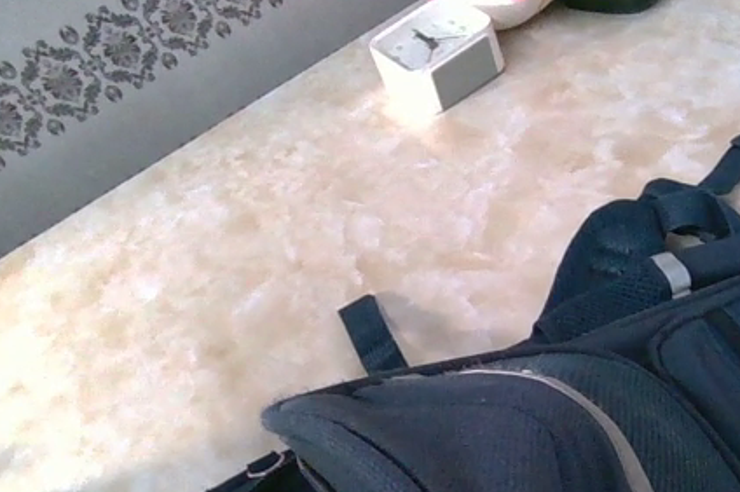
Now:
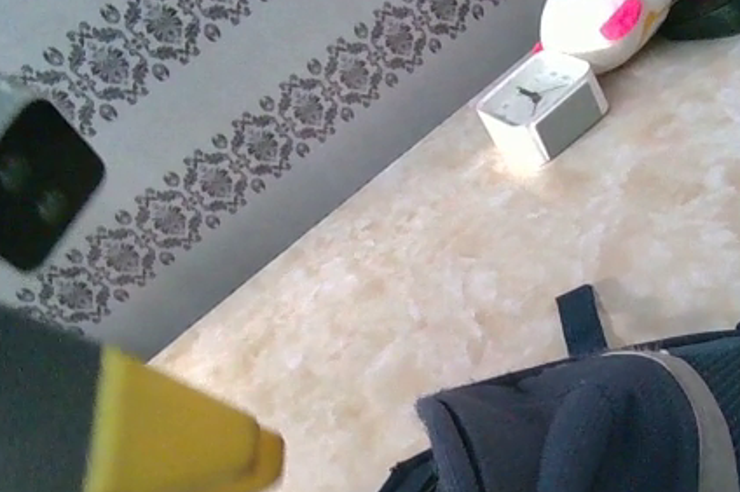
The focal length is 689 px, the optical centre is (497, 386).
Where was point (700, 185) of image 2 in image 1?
[590, 156]
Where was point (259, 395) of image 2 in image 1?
[108, 325]
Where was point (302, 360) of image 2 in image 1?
[161, 291]
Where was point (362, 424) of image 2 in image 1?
[227, 365]
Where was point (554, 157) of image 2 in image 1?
[446, 109]
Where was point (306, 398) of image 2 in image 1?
[164, 333]
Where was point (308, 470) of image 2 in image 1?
[164, 409]
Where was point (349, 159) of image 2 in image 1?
[223, 80]
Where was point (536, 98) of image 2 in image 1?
[433, 45]
